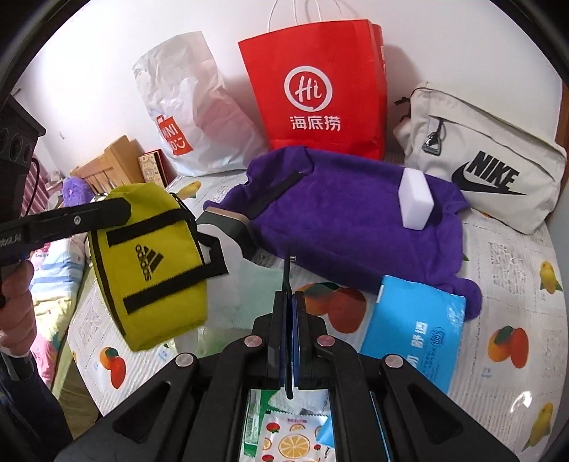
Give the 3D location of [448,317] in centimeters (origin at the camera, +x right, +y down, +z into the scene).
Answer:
(13.3, 6.3, 13.9)

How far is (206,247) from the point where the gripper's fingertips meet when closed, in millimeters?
68

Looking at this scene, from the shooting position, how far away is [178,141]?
375 millimetres

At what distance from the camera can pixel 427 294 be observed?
0.158m

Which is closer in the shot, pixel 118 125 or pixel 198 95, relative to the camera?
pixel 198 95

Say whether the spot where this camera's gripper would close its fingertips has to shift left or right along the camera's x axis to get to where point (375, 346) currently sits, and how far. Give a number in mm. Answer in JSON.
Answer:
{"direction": "right", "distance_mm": 65}

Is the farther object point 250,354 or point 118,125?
point 118,125

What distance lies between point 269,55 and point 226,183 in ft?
0.893

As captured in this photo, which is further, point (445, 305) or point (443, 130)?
point (443, 130)

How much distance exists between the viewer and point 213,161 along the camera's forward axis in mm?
418

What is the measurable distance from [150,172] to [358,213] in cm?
85.9

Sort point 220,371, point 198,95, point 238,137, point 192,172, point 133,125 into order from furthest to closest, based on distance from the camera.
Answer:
point 133,125, point 192,172, point 238,137, point 198,95, point 220,371

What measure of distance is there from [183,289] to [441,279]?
0.791 ft

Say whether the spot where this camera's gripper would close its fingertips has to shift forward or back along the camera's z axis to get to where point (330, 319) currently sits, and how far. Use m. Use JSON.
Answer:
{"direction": "forward", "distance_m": 0.096}

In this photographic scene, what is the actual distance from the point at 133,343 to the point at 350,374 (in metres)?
0.122

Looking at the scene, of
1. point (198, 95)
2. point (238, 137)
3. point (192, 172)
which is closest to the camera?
point (198, 95)

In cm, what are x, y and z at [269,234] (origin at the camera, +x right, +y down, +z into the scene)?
(-2.5, -0.9, 27.1)

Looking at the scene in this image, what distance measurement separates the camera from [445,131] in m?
0.243

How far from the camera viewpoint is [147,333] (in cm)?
10.3

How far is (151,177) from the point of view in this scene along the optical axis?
2.524 feet

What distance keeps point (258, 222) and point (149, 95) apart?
0.346 metres

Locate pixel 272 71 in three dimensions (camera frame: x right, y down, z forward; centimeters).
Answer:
(-2.9, -29.1, 29.0)

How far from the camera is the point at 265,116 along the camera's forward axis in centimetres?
37.7

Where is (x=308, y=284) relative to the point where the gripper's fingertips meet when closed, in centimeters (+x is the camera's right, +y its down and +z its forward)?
(2.1, 1.4, 12.8)

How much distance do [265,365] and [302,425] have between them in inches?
6.19

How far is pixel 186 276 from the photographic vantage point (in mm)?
124

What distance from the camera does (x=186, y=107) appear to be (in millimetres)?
311
